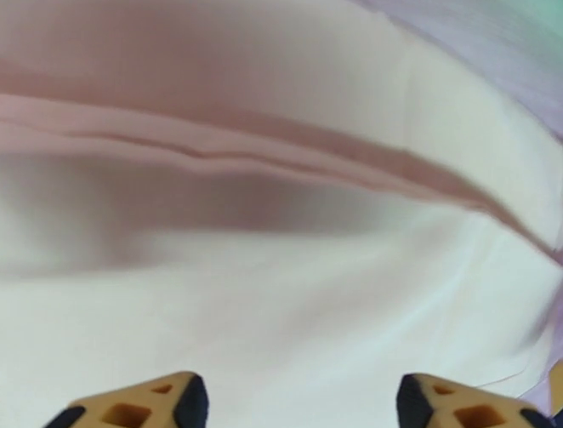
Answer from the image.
Input: Looking at this photo, what's the depth of the point at column 558, row 207?
Output: 207 millimeters.
Input: What's the as-the-crow-flies distance from the point at column 454, row 271 to the point at column 161, row 402?
Output: 162 millimeters.
Input: Please report the distance between the lens and the point at column 237, row 408.
Output: 157 millimeters.
Input: I'm wondering how far the point at column 304, row 231 is from the point at column 558, row 207.
Output: 207 millimeters.
Input: What is the direct line distance between the point at column 99, row 171 and the point at column 237, row 408?
Output: 126 millimeters.
Input: Need the camera-distance difference: the point at column 77, row 88 minus the point at column 161, row 402.
Output: 42 millimeters.
Input: I want to know how far the point at column 304, row 231 is from the camera.
Output: 149 millimeters.
Input: is the camera less than 70 millimeters away from the point at column 99, row 171
Output: No.
